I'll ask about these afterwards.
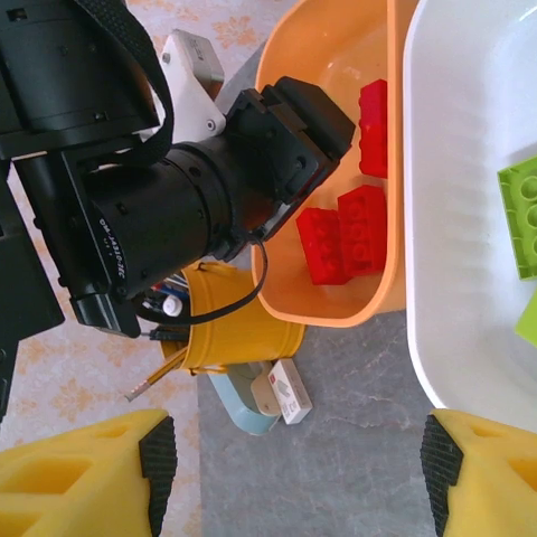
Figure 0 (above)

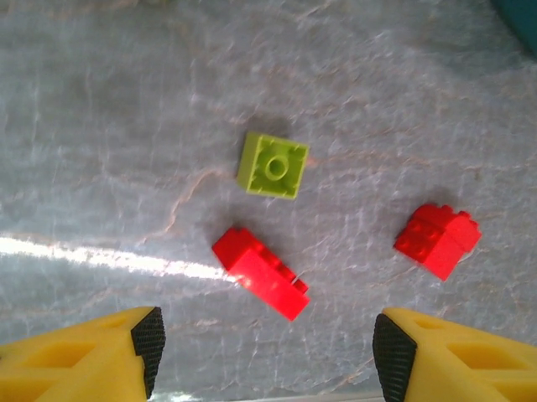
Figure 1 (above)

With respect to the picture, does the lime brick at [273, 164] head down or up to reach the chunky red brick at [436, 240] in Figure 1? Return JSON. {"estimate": "down"}
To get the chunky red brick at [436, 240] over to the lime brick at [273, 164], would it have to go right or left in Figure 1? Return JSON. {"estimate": "left"}
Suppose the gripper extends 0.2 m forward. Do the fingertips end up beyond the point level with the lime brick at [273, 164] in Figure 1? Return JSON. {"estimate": true}
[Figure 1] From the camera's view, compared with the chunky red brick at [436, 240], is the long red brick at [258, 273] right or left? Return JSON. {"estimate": "left"}
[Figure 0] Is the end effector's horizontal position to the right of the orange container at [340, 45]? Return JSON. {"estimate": false}
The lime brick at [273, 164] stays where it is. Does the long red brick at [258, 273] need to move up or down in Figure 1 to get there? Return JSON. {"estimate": "up"}
